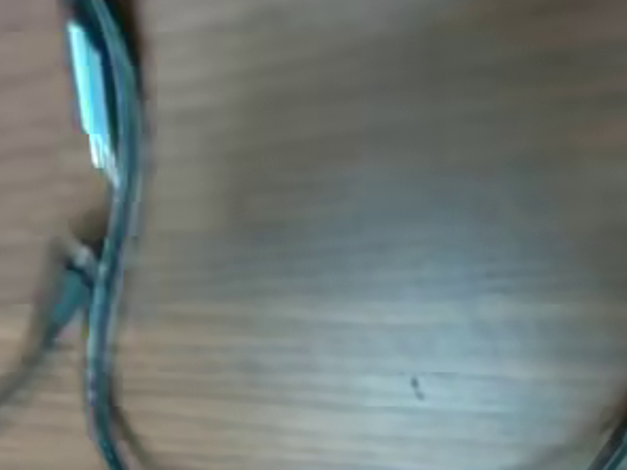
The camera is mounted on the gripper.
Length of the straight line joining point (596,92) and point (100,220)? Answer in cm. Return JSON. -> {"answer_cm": 11.2}
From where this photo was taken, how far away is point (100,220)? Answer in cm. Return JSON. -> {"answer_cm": 16.6}
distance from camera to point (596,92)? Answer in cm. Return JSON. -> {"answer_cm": 12.7}
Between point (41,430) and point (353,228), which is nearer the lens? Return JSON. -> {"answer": "point (353,228)"}
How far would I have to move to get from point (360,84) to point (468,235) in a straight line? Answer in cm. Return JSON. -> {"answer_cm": 3.9}
